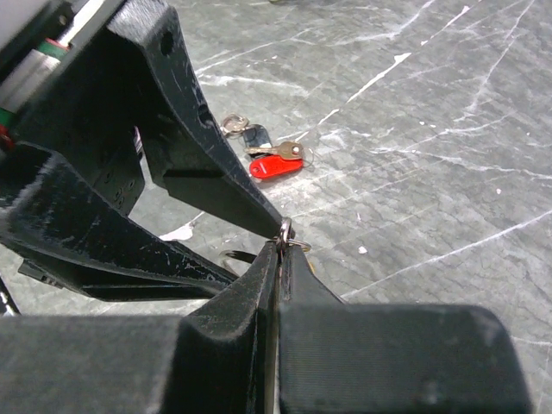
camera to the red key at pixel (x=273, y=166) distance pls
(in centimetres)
approximately 32.9 cm
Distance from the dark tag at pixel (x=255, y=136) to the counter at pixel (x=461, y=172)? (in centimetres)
approximately 18.8 cm
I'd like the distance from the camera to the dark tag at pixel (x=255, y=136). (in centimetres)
approximately 35.2 cm
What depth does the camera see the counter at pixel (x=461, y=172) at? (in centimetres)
approximately 31.8 cm
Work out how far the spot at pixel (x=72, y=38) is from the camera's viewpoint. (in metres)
approximately 0.104 m
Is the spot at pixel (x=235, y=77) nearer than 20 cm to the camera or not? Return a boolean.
false
